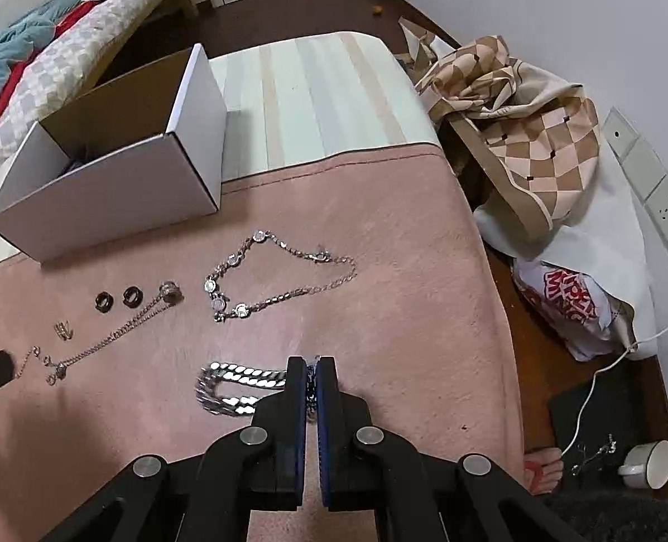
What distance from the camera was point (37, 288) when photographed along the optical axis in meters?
0.200

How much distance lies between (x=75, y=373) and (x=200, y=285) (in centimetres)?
10.5

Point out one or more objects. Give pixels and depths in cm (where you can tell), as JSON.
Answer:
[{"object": "thick silver chain", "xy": [238, 390]}, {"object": "pink cloth", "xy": [402, 246], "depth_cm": 18.5}, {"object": "small silver clip", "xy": [63, 330], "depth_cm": 18.0}, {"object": "white cardboard box", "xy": [112, 199], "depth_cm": 17.6}]

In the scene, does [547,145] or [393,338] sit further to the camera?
[547,145]

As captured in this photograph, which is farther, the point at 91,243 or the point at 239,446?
the point at 91,243

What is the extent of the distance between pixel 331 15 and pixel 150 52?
0.990 metres

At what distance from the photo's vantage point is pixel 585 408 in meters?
0.464

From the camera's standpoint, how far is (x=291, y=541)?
0.394 ft

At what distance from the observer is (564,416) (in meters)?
0.477

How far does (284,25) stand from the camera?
51.31 inches

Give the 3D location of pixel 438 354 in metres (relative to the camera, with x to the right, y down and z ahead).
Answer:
(0.051, 0.040, 0.157)

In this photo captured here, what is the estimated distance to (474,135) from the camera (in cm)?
51.7

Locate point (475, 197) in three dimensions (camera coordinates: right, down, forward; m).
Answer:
(0.295, -0.153, 0.665)

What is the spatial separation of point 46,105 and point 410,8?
143.8 centimetres

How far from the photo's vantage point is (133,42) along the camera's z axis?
61.25 inches

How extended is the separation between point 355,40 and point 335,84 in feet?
0.258

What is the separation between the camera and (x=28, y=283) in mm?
203

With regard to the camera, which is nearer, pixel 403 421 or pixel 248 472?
pixel 248 472
